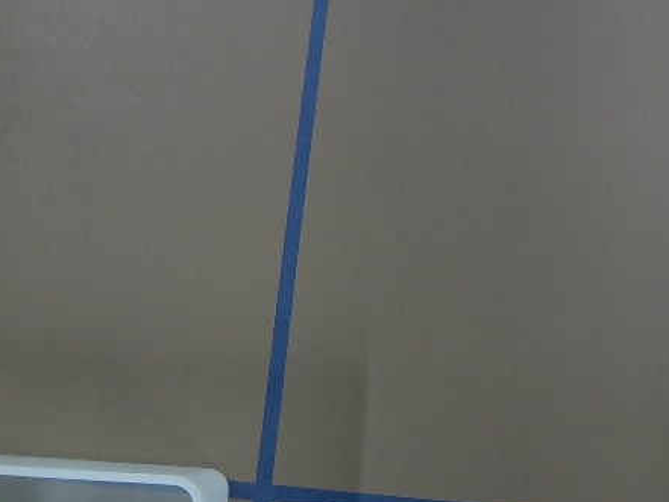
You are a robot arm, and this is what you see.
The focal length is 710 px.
pixel (x=75, y=436) depth estimate = 17.6 inches
measured depth of pixel (x=232, y=46) = 19.4 inches
lens-to-pixel (x=555, y=382) distance = 17.2 inches
sensor-to-pixel (x=308, y=431) distance = 17.3 inches
pixel (x=612, y=310) distance to camera = 17.4 inches
